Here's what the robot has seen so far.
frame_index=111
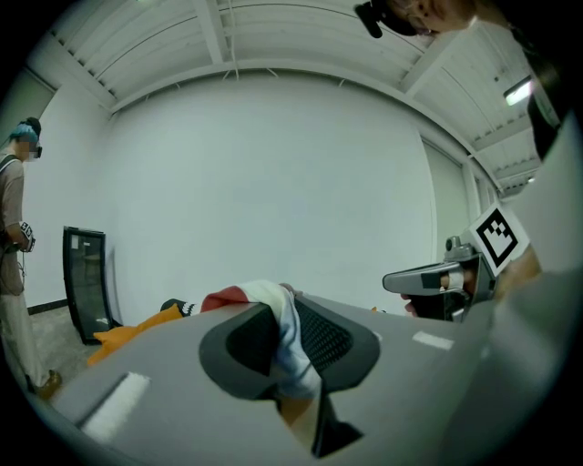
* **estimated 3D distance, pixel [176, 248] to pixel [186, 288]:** 281 millimeters
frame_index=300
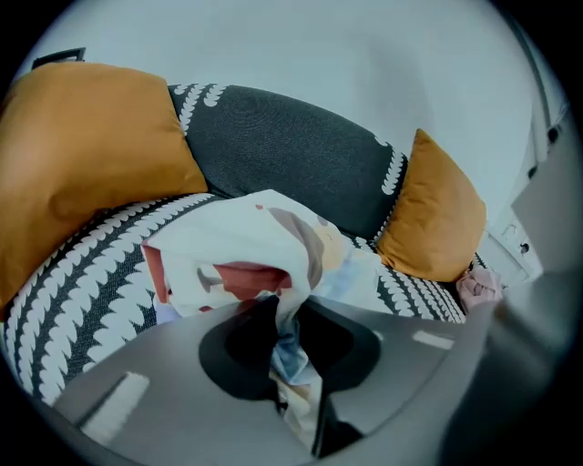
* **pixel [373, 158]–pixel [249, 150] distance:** 321 millimeters
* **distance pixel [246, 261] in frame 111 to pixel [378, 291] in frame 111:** 937 millimeters
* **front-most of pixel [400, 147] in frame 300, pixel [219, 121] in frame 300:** pixel [219, 121] in frame 300
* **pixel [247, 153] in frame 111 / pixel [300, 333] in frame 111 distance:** 1014 millimeters
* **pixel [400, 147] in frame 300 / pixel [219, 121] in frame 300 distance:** 549 millimeters
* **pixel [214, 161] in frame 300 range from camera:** 298 millimeters
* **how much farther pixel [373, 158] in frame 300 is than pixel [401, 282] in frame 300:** 57 millimeters
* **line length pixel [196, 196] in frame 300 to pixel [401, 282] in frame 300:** 514 millimeters
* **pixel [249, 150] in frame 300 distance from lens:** 295 millimeters
